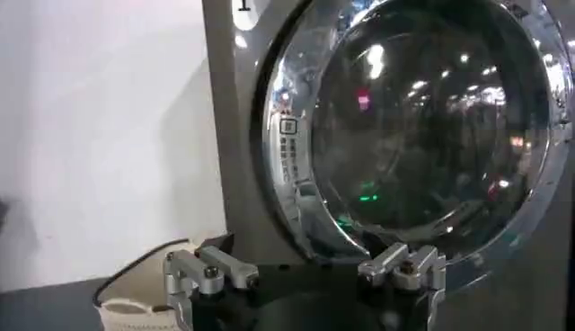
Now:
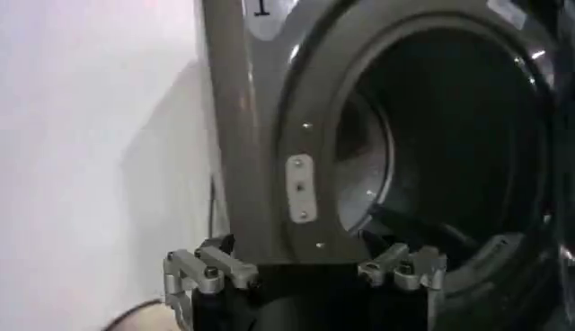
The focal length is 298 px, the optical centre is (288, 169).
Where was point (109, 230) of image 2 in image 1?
[150, 182]
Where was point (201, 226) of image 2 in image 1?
hidden
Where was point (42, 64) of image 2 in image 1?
[98, 37]
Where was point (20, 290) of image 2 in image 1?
[86, 223]
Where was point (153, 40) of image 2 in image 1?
[188, 13]
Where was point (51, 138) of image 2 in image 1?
[106, 101]
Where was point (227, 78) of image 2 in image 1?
[219, 60]
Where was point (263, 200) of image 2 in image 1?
[244, 156]
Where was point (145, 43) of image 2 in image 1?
[182, 17]
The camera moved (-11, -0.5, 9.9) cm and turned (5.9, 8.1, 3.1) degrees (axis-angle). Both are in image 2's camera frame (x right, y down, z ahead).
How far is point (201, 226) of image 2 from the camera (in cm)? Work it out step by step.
Same point in image 1: hidden, so can't triangulate
Depth ≈ 116.8 cm
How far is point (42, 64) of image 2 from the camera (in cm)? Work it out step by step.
Same point in image 1: (98, 37)
Lens distortion: small
Without the rotation = (98, 37) rotated by (-5.9, -8.1, -3.1) degrees = (35, 72)
Disparity in y = 72 − 64 = 8 px, too small to triangulate
Depth ≈ 104.1 cm
